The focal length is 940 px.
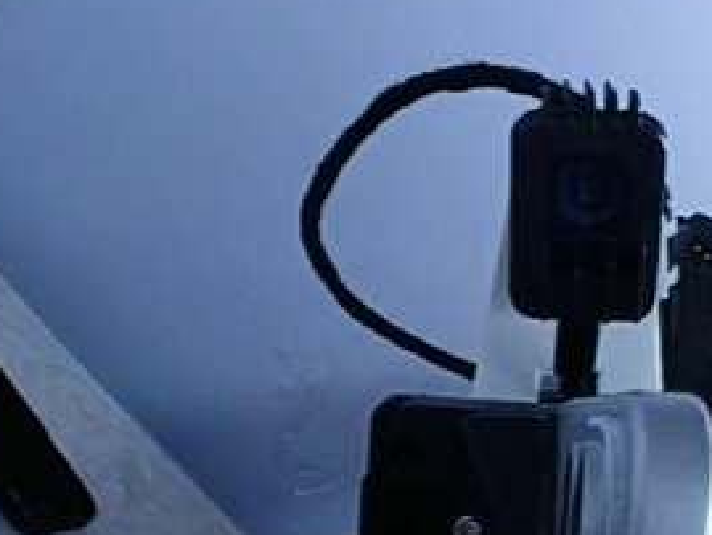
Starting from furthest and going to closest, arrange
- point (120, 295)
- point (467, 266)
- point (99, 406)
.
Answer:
point (120, 295) > point (467, 266) > point (99, 406)

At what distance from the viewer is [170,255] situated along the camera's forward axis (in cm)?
79.0

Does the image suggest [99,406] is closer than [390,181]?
Yes

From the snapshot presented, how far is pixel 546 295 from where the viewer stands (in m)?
0.213

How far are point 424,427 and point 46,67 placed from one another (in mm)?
693

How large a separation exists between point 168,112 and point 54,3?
157 mm

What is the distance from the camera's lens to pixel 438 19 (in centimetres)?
73.4

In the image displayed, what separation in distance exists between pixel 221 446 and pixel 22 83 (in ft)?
1.234

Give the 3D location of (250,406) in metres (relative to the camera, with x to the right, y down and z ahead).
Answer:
(-0.089, 0.118, 0.784)

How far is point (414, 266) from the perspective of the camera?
747 millimetres

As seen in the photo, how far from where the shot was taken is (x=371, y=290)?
0.756 metres

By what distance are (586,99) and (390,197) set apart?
21.48 inches

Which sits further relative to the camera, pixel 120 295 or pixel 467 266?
pixel 120 295

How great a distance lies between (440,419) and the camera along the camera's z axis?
0.217 m

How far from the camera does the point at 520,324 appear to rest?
232 mm

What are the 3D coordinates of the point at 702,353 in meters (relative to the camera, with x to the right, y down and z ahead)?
(0.118, 0.029, 0.302)

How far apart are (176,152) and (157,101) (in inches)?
1.87

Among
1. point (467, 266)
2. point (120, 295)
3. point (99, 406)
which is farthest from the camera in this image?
point (120, 295)

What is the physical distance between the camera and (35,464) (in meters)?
0.552

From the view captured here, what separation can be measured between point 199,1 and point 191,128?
0.111 m

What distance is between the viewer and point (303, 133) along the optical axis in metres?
0.762

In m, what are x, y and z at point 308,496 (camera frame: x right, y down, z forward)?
(-0.039, 0.194, 0.779)
